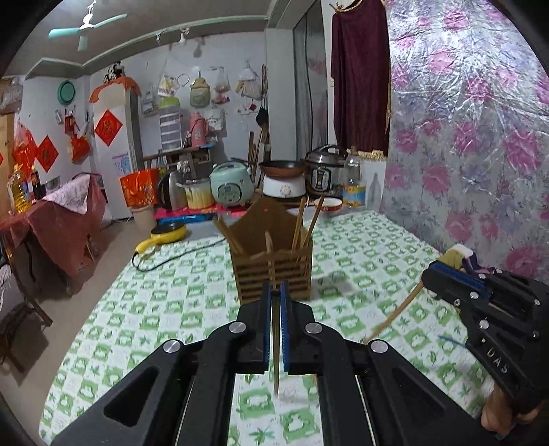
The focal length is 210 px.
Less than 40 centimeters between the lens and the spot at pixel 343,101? no
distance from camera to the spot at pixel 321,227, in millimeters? 741 millimeters
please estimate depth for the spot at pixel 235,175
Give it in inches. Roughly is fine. 38 inches
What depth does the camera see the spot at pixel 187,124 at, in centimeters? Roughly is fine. 203 centimeters
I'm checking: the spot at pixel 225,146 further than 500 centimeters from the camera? no
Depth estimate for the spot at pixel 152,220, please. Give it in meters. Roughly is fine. 1.83 meters
